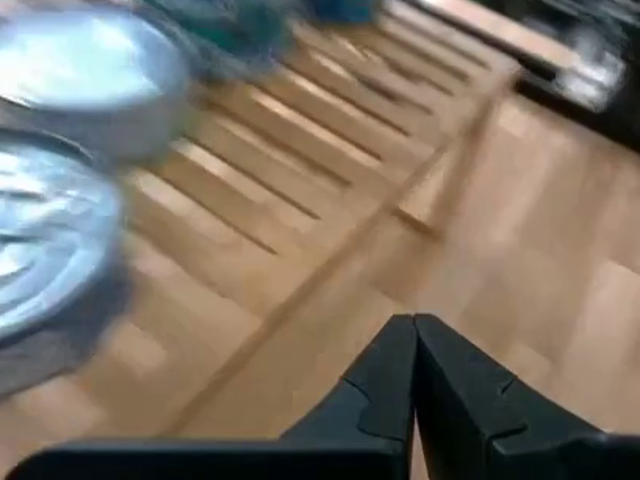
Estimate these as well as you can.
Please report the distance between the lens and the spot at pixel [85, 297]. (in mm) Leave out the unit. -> 179
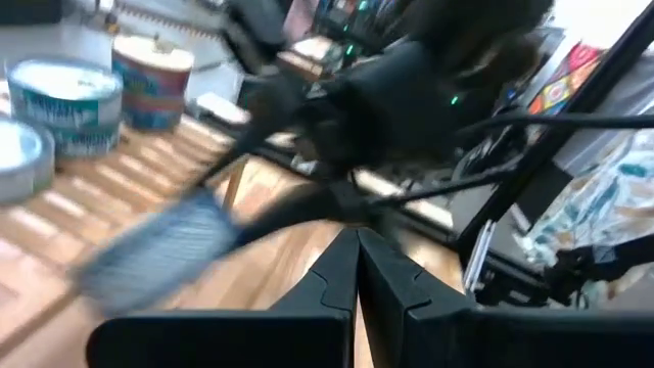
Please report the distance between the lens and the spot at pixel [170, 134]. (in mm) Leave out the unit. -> 410
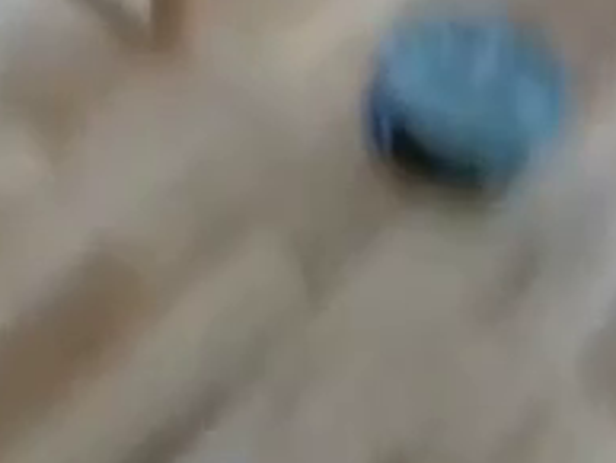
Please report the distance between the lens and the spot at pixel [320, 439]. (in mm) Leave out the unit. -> 403
